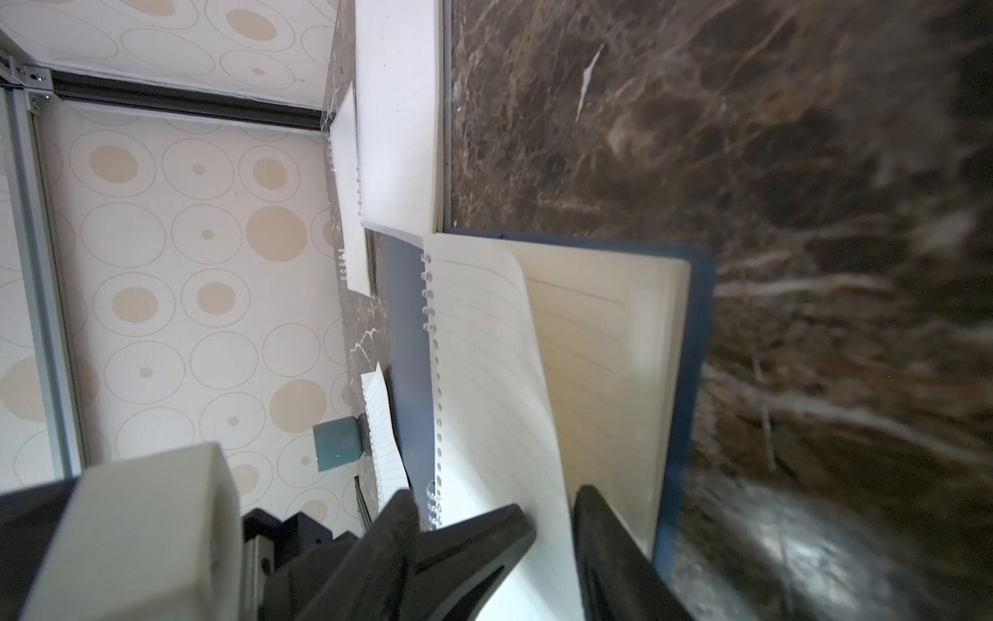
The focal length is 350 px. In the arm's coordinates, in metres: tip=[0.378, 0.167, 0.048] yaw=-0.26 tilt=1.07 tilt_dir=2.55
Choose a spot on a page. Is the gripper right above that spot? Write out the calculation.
Page: at (343, 128)
Where the gripper would land: (593, 465)
Error right in the picture ≈ -0.395 m
Error up in the picture ≈ 0.189 m
Picture right, in the arm's axes = (cos(yaw), sin(yaw)) = (cos(-0.26), sin(-0.26)) = (0.966, -0.257)
Picture up, in the arm's axes = (-sin(yaw), cos(yaw)) = (0.257, 0.966)
Move = error right × picture right + error up × picture up = -0.395 × (0.966, -0.257) + 0.189 × (0.257, 0.966) = (-0.333, 0.284) m
New position = tip + move = (0.378, 0.167) + (-0.333, 0.284) = (0.045, 0.451) m
Length of the move = √((-0.333)² + 0.284²) = 0.438 m
Lined up (within 0.02 m)? 0.438 ≥ 0.02, so no
